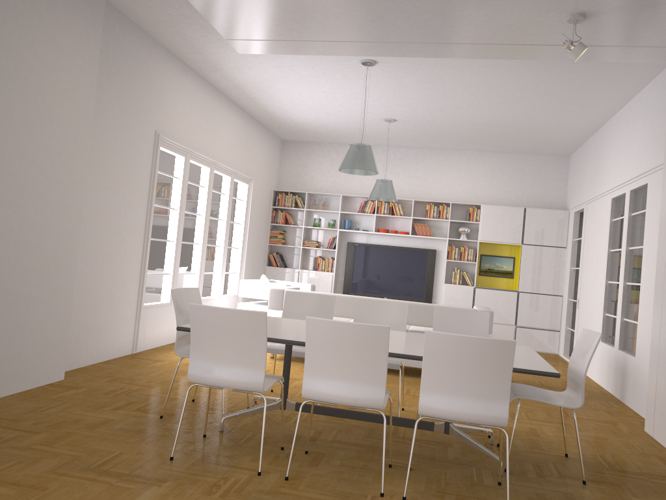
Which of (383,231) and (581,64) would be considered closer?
(581,64)

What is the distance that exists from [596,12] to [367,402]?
11.2 ft

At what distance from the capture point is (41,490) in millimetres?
2821

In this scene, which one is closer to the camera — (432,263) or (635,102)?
(635,102)

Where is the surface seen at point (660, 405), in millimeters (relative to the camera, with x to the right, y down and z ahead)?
(2737, 1397, 4819)

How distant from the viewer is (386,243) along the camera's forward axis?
10812 millimetres

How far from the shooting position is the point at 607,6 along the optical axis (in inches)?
169

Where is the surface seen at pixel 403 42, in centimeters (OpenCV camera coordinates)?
(66, -182, 537)

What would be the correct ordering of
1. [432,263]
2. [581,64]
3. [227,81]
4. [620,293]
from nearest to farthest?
[581,64]
[620,293]
[227,81]
[432,263]

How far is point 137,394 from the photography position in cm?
477

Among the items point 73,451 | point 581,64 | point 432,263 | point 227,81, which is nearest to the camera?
point 73,451

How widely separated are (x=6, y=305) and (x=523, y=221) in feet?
27.0

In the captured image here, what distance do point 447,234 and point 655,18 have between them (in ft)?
21.0

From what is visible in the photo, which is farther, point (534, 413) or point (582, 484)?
point (534, 413)

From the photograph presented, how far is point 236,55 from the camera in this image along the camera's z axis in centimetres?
665

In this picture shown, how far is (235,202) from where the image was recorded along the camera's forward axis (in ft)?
30.4

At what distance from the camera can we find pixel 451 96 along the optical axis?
24.4 ft

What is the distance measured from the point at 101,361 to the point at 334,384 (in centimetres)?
359

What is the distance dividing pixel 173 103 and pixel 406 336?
4.25 meters

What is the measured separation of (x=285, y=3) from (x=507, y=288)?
720 cm

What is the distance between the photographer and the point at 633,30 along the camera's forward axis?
4.66 m

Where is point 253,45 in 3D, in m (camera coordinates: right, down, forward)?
(-0.79, -1.93, 5.79)

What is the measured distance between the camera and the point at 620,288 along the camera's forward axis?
6749 mm
